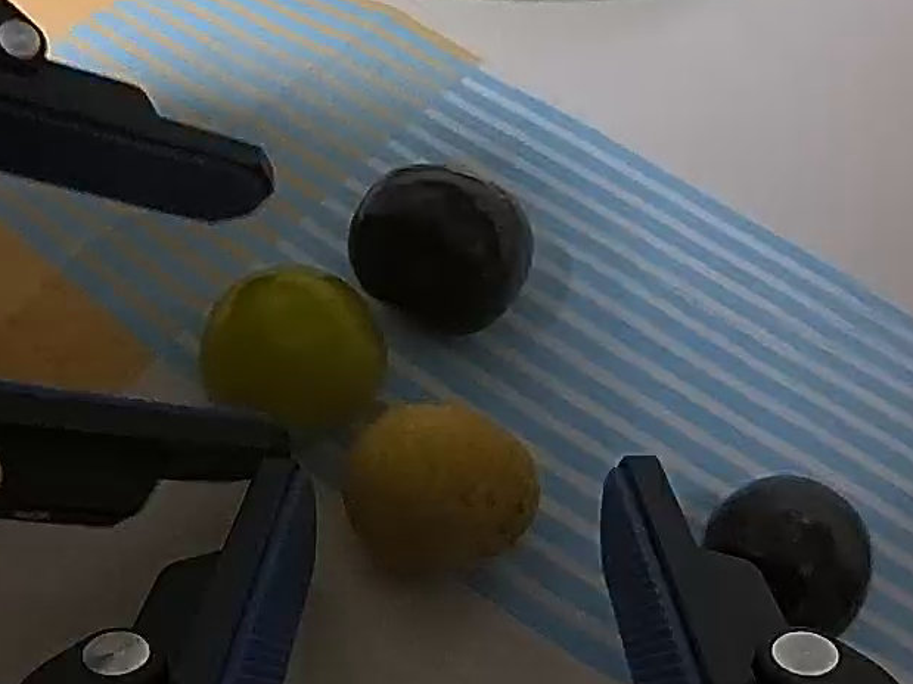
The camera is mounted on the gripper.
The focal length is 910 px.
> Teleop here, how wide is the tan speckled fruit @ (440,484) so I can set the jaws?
Approximately 0.028 meters.
